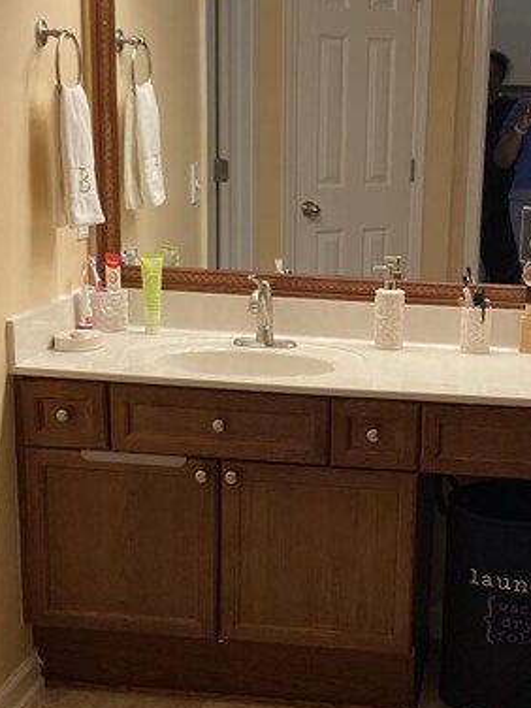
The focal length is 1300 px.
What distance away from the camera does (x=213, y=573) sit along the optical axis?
2.99m

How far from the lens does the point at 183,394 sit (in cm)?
293

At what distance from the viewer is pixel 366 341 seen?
10.9ft

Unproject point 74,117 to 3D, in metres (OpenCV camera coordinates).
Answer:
(-0.44, -0.55, 3.12)

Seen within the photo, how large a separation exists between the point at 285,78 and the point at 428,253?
22.0 inches

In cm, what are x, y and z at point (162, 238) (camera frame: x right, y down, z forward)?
(-26, -30, 344)

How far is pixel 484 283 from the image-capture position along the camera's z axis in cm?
326

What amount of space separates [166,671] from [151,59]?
153 centimetres

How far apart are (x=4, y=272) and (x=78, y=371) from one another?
268 mm

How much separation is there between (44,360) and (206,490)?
479mm

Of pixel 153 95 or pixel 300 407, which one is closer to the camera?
pixel 300 407

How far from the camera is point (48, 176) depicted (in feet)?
10.3

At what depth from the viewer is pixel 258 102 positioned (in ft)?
10.9

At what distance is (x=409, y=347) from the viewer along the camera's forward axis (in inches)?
130

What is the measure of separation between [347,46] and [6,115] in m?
0.87

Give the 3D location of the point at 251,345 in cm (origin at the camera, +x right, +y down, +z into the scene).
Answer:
(-3, -2, 329)

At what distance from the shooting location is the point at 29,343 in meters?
3.03

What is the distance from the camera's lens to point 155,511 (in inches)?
118

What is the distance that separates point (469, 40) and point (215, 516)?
129 centimetres
